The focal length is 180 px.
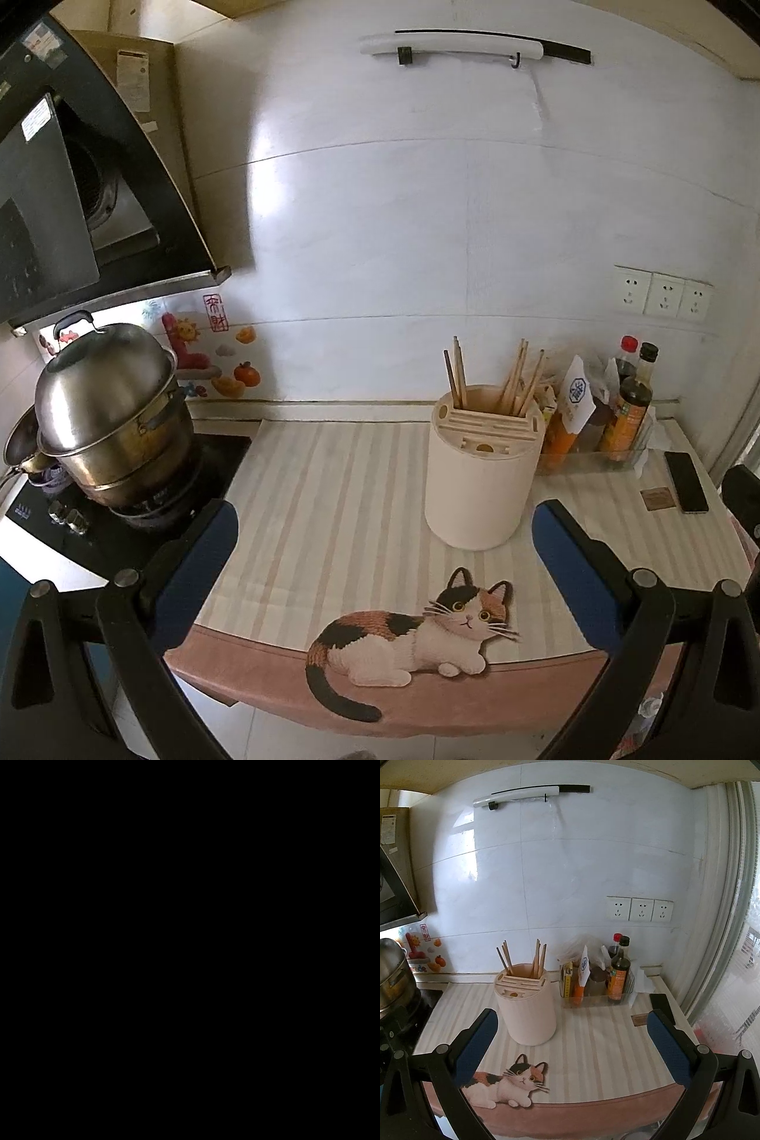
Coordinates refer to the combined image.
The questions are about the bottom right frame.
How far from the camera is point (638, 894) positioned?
22.43 inches

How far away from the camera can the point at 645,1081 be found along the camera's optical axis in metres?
0.36

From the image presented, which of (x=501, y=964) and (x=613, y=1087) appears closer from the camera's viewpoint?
(x=613, y=1087)

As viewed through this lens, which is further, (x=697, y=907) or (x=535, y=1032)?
(x=697, y=907)

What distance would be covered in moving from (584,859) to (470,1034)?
542mm

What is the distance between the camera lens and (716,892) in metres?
0.43

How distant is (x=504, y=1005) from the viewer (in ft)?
1.29

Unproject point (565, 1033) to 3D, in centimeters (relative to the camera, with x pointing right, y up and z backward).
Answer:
(-1.4, -25.7, -51.8)

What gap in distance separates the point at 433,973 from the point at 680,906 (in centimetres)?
113.8

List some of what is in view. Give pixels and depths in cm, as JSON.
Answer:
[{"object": "chopsticks", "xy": [538, 959], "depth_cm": 46.6}]

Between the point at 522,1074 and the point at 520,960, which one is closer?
the point at 522,1074

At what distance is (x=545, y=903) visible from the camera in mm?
572

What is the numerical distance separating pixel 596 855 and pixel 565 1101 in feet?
2.27

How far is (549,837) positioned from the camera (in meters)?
0.46

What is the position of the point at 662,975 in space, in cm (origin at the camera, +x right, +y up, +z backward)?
(43.1, -11.2, -75.1)

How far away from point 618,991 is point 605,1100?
357 millimetres

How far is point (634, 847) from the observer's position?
48.4 cm

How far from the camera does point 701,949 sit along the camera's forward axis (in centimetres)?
53.5
